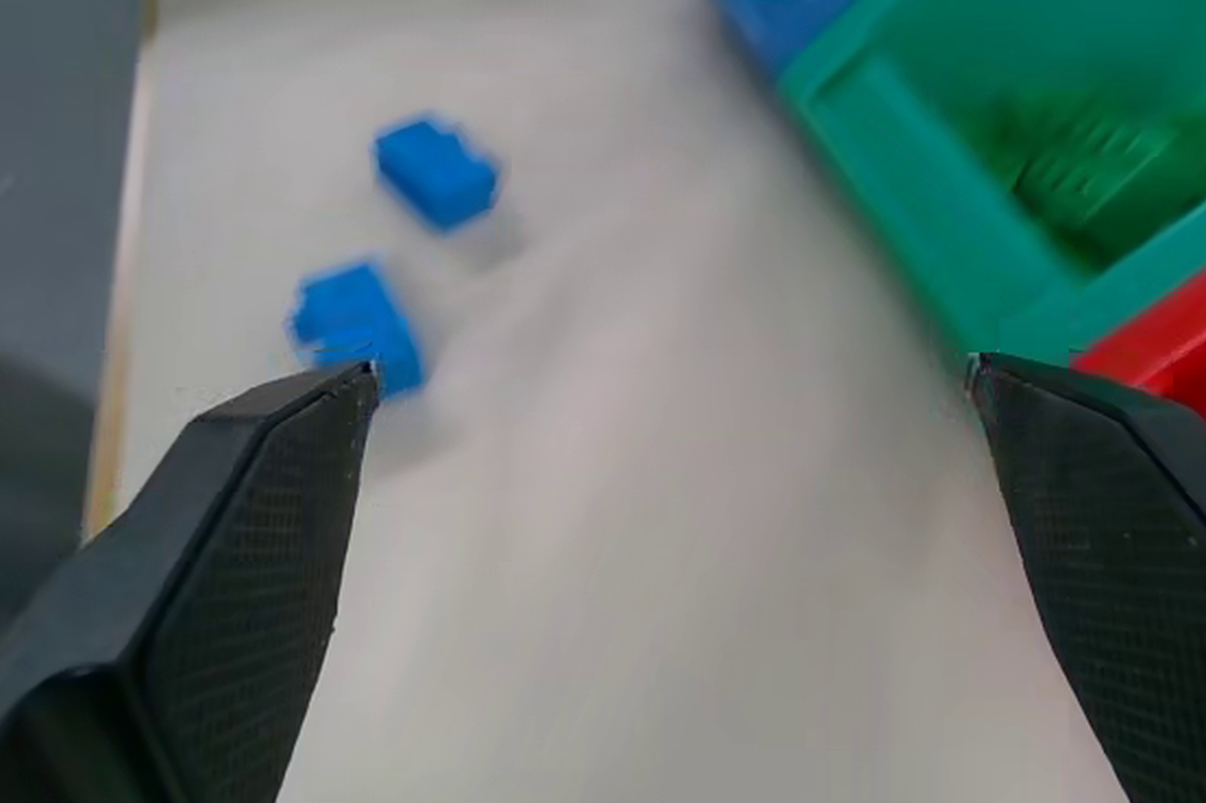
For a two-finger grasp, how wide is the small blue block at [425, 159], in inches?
0.9 inches.
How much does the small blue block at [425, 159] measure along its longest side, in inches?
1.3 inches.
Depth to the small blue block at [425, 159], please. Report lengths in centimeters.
23.8 centimeters.
